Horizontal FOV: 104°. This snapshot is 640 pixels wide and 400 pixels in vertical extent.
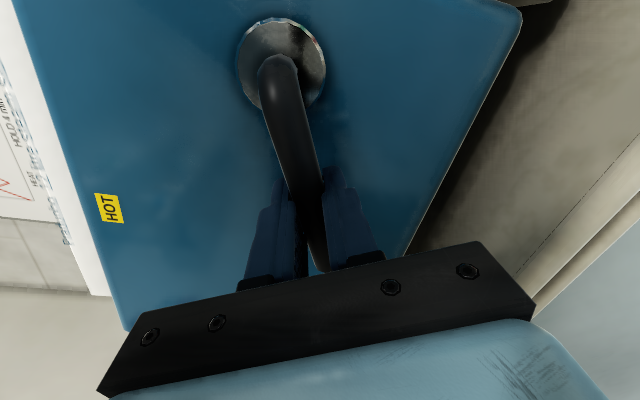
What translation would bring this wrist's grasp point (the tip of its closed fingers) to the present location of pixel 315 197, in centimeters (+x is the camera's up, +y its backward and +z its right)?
(-0.4, 3.0, 0.3)

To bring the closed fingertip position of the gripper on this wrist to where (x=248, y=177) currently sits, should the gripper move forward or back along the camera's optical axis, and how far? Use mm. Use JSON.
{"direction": "forward", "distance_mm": 19}

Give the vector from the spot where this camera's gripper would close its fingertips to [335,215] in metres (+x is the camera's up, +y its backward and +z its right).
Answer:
(-0.011, 0.049, 0.011)

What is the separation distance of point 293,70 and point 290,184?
0.049 metres

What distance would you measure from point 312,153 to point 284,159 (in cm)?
1.3

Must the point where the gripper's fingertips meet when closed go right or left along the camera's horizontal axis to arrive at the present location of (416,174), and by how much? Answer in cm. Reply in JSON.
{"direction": "right", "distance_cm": 7.4}

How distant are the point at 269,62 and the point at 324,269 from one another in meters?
0.110

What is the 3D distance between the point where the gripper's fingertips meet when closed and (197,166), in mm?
78

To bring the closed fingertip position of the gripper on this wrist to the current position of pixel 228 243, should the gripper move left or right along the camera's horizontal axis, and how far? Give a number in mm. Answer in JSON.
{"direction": "left", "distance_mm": 69}

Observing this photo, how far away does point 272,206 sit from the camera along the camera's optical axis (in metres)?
0.120

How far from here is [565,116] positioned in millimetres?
138

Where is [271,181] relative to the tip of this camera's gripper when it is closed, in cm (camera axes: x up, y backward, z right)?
(0.8, -2.2, -2.9)

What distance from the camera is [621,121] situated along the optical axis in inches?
4.52

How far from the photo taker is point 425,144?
169 mm

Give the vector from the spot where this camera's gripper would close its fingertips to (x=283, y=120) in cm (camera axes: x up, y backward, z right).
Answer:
(2.7, 5.2, -1.0)

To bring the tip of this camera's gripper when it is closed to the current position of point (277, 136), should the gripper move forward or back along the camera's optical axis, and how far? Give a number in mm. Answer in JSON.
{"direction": "back", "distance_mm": 47}

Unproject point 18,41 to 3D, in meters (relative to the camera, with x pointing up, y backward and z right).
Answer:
(0.101, -0.160, -0.191)

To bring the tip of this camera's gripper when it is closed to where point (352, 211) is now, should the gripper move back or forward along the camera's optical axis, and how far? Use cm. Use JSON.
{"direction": "back", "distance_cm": 5.0}

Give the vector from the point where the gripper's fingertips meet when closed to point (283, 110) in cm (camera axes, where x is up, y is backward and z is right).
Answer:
(3.0, 5.3, -0.9)

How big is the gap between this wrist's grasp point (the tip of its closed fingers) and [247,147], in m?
0.051
